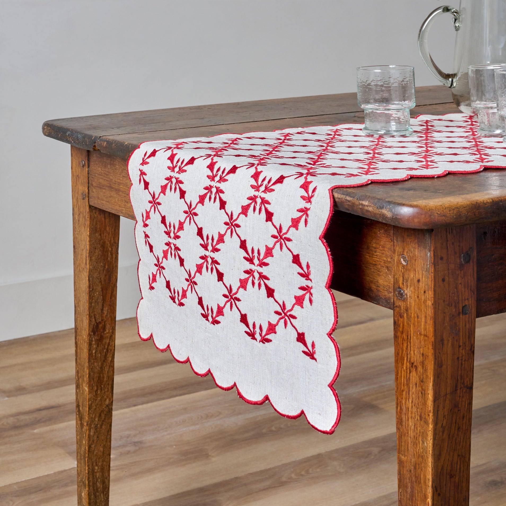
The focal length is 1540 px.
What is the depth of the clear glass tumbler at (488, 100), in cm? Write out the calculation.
Edge pixels: (486, 64), (486, 135)
True span: about 9.5 cm
Span in pixels = 135 - 64 = 71 px
Distance = focal length * true span / span in pixels = 1540 * 9.5 / 71 = 206.1 cm
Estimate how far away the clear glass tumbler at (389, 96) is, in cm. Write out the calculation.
Edge pixels: (386, 65), (386, 135)
True span: about 9.4 cm
Span in pixels = 135 - 65 = 70 px
Distance = focal length * true span / span in pixels = 1540 * 9.4 / 70 = 206.8 cm
